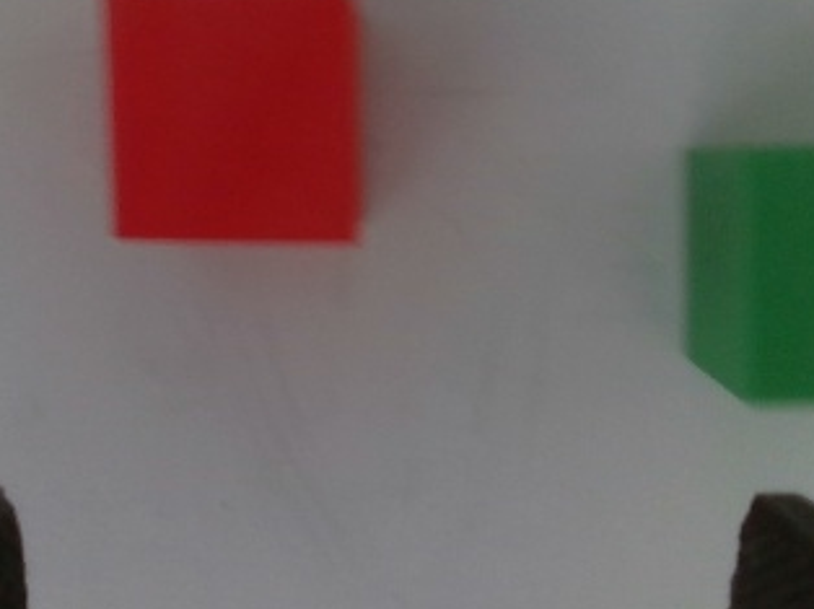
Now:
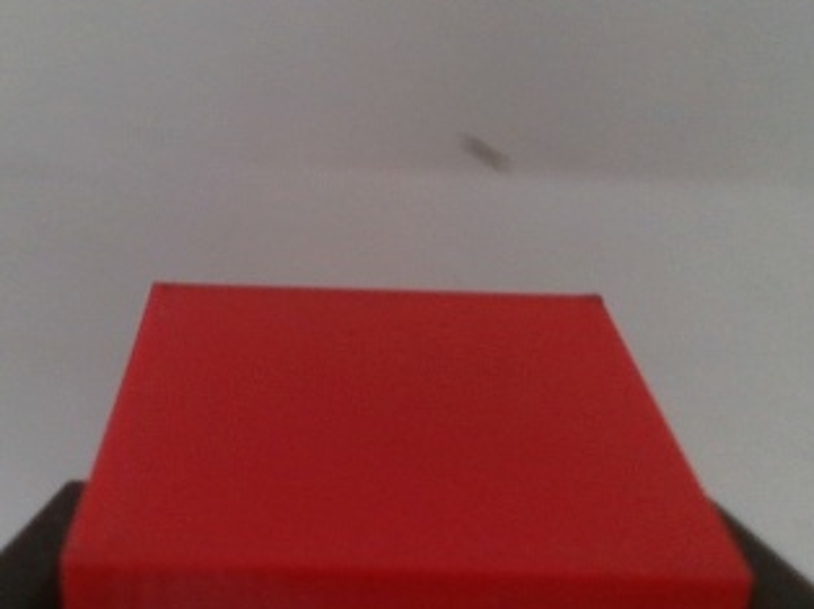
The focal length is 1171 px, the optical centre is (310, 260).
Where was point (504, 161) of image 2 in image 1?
out of view
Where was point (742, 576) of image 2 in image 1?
on the gripper
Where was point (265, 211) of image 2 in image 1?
out of view
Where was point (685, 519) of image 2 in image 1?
on the gripper
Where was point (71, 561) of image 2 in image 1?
on the gripper
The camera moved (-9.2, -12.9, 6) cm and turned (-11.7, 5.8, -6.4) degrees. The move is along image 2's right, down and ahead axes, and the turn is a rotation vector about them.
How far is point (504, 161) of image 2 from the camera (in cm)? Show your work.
Same point in image 1: out of view, so can't triangulate
Depth ~ 18.7 cm
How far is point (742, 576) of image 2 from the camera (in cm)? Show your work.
Same point in image 1: it moves with the camera, so can't triangulate
Depth ~ 9.6 cm
